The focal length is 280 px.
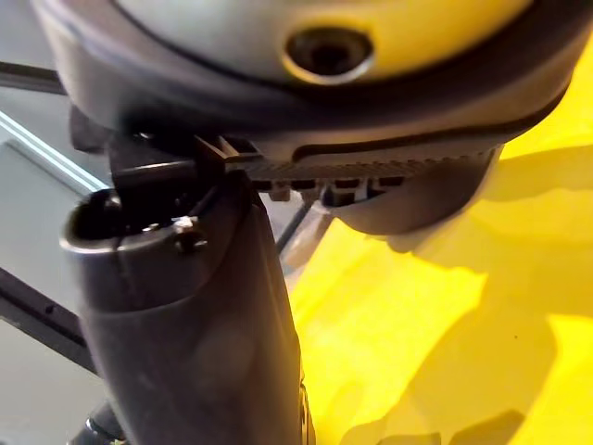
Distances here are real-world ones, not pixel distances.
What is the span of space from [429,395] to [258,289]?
0.125 metres

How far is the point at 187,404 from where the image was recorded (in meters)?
0.056

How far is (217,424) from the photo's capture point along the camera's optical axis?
0.060 m

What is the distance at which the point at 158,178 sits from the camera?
5.7 cm

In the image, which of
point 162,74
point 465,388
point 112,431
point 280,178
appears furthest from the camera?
point 112,431

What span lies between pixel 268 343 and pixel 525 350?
0.116 meters

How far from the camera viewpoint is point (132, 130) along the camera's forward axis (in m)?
0.061

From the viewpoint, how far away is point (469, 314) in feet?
0.468

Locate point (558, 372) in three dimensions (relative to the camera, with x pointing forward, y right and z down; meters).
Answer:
(0.106, 0.097, 0.055)

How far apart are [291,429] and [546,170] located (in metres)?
0.173

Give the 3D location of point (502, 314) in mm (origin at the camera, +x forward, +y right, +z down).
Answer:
(131, 93, 41)

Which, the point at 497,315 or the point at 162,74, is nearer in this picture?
the point at 162,74

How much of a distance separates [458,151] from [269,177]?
0.048m

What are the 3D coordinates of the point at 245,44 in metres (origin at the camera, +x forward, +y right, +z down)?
(0.046, -0.010, -0.030)

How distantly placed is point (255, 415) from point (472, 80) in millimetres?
83

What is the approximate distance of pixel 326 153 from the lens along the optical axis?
0.212 feet

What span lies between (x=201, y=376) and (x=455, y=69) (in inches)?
2.89

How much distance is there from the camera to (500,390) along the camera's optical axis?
117 millimetres

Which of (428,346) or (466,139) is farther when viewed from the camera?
(428,346)

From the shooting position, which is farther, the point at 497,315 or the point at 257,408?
the point at 497,315

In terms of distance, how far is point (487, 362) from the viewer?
0.126 metres

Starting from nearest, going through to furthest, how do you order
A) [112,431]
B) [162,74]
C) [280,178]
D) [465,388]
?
1. [162,74]
2. [280,178]
3. [465,388]
4. [112,431]

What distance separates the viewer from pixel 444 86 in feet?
0.166
